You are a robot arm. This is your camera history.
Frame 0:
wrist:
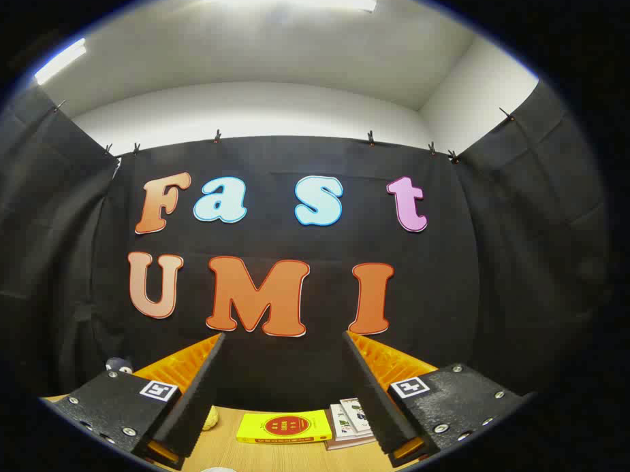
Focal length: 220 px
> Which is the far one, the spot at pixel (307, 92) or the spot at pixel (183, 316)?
spot at pixel (307, 92)
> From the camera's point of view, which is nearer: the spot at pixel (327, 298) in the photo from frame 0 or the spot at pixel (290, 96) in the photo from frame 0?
spot at pixel (327, 298) in the photo from frame 0
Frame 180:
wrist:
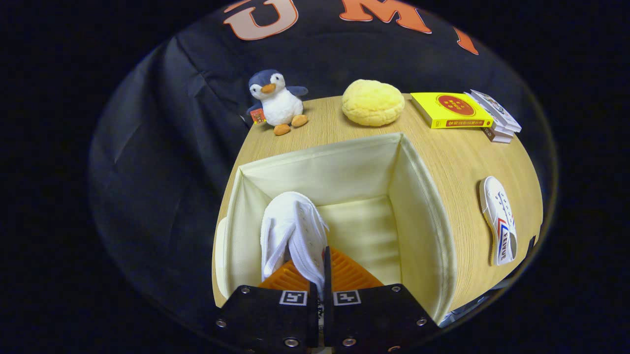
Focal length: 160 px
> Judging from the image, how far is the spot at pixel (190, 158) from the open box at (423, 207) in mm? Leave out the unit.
851
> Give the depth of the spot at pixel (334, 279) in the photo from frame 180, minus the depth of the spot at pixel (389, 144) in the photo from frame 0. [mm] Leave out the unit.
-931
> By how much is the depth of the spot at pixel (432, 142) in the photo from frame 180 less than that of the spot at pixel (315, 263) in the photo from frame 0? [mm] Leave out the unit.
451
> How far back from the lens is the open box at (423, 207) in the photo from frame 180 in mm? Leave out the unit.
127
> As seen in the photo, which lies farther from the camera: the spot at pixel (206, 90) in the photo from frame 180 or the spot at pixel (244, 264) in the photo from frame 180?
spot at pixel (206, 90) in the photo from frame 180
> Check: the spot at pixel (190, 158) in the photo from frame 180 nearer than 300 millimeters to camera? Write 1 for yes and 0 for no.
0
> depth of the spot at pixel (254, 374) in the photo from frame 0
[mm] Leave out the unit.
622
